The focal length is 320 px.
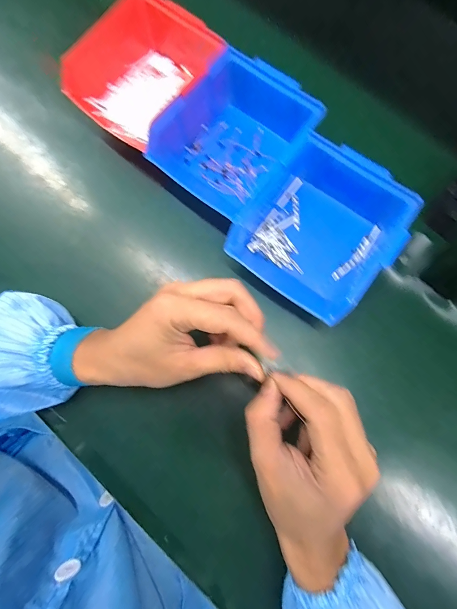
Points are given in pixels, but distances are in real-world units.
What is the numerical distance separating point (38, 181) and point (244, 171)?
0.23 meters

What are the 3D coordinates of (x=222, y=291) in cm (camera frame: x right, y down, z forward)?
(-0.4, -1.0, 23.7)

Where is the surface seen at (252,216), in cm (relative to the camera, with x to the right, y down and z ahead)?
(2.6, -9.3, 33.8)

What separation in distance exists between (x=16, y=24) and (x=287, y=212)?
544 mm

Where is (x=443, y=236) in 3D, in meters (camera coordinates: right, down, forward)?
(0.236, -0.075, 0.348)

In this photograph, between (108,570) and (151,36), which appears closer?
(108,570)

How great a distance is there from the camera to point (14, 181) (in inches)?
14.46

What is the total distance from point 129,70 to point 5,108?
154 mm

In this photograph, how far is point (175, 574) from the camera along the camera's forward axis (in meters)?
0.37

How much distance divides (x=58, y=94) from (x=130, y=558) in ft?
1.69

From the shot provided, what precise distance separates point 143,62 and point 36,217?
0.22 meters

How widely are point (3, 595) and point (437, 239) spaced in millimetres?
488

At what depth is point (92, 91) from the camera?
1.153ft

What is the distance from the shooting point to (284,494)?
0.693ft

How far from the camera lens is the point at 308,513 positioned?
0.20 metres

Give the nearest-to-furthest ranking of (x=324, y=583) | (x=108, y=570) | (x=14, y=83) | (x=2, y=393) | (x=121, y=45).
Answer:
(x=324, y=583), (x=2, y=393), (x=108, y=570), (x=121, y=45), (x=14, y=83)

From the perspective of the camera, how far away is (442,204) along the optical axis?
0.34m

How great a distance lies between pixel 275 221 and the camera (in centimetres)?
34.0

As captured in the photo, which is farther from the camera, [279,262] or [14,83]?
[14,83]

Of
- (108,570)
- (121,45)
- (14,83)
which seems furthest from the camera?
(14,83)

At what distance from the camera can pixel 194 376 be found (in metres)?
0.24

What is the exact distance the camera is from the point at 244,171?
35.0cm

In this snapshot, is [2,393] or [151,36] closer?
[2,393]
